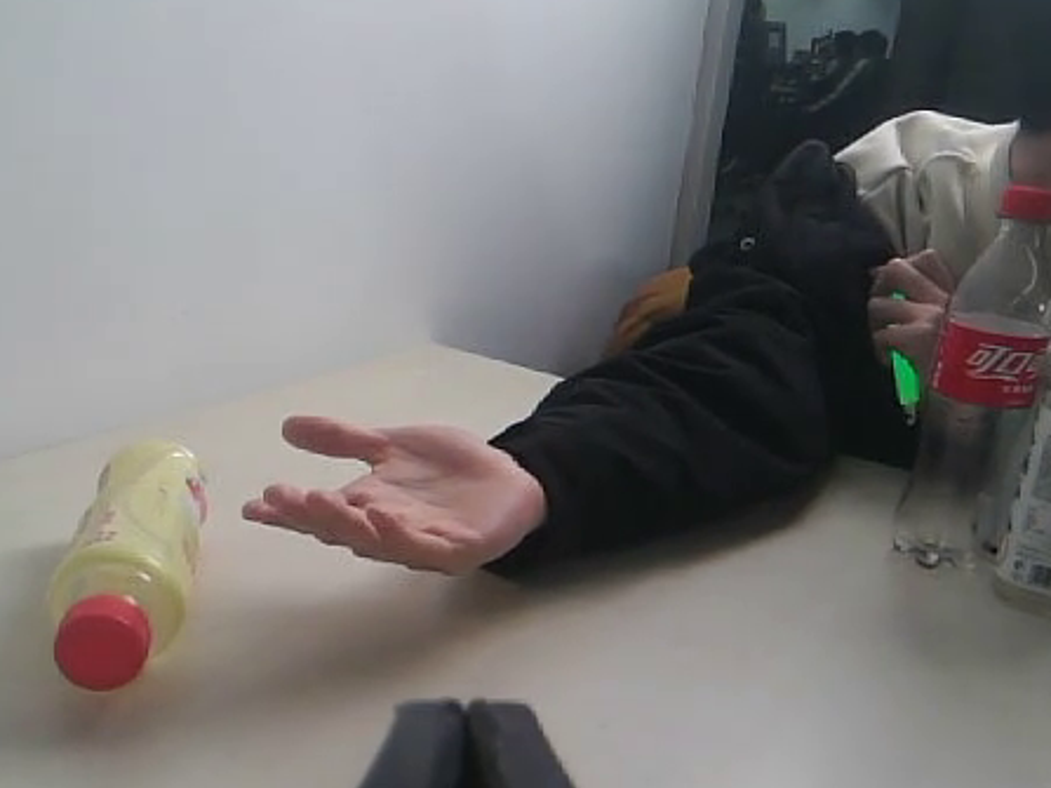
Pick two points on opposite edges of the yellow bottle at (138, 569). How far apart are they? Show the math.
True span ~ 6.2 cm
Endpoints: (66, 551), (193, 583)
Span in pixels = sqrt((193 - 66)**2 + (583 - 551)**2) = 131 px
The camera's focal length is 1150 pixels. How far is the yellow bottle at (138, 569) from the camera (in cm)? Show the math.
Depth = focal length * true span / span in pixels = 1150 * 6.2 / 131 = 54.4 cm
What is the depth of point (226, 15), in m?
0.841
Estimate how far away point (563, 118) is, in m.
1.238
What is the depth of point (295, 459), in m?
0.840
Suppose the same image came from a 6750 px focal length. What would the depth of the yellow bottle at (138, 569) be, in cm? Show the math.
Depth = focal length * true span / span in pixels = 6750 * 6.2 / 131 = 319.5 cm
